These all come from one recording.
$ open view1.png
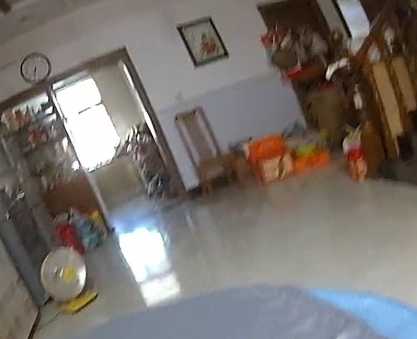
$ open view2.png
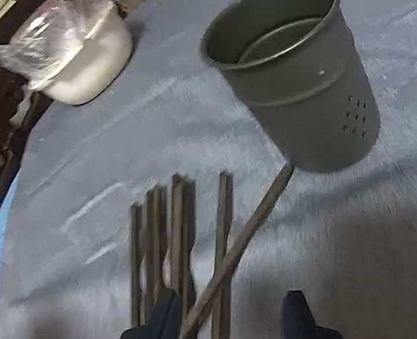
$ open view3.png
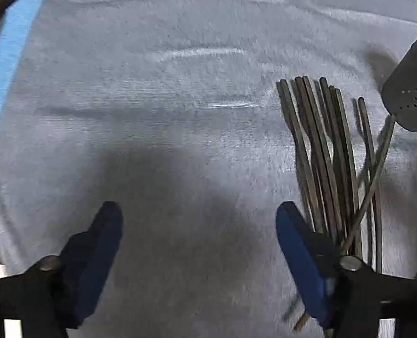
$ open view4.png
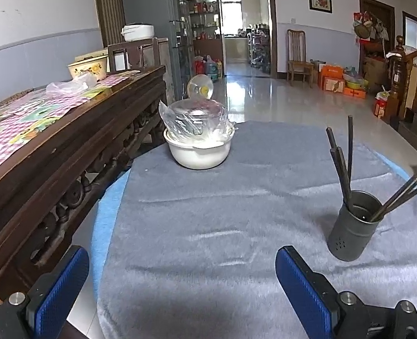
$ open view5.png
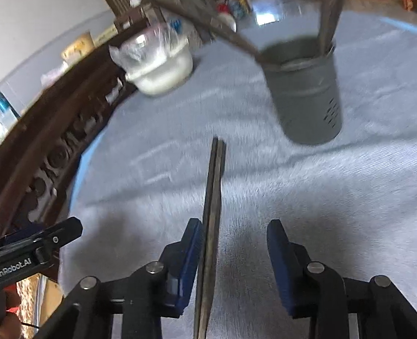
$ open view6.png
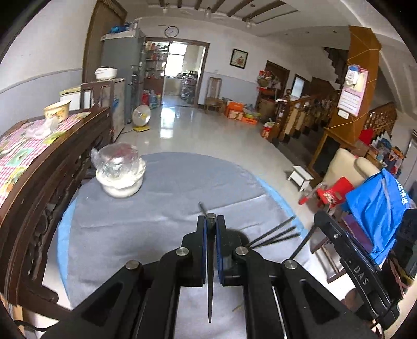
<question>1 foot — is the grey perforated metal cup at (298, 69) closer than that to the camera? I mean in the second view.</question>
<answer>yes</answer>
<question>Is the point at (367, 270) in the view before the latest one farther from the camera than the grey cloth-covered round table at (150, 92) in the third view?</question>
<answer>no</answer>
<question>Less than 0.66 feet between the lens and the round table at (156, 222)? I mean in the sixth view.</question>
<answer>no</answer>
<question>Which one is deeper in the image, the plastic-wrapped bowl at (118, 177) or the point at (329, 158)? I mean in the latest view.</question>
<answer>the point at (329, 158)</answer>
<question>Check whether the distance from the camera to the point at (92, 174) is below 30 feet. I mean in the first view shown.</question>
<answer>yes</answer>
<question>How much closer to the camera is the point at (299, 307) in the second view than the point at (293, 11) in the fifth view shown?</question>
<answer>8 feet</answer>
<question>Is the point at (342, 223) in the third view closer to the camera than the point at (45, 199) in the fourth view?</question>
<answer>yes</answer>
